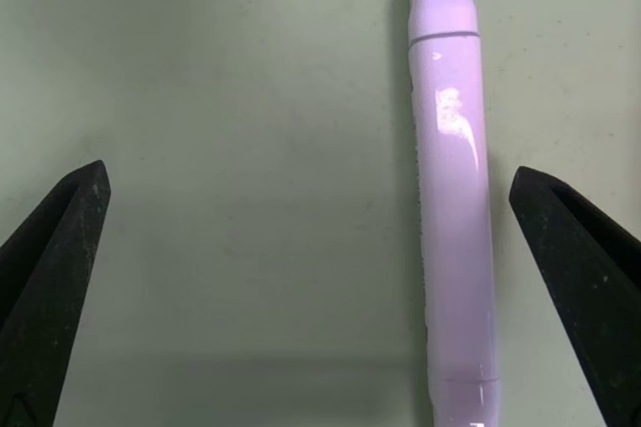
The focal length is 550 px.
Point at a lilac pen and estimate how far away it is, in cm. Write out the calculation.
Position in the image: (452, 227)
Opposite edges: (420, 189), (488, 185)
Apparent size = √((488 − 420)² + (189 − 185)²) = 68 px
Actual size ≈ 1.5 cm
Depth = focal length × actual size / apparent size = 550 × 1.5 / 68 = 12.1 cm
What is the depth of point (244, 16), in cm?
14.6
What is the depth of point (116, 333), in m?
0.147
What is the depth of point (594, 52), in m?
0.137
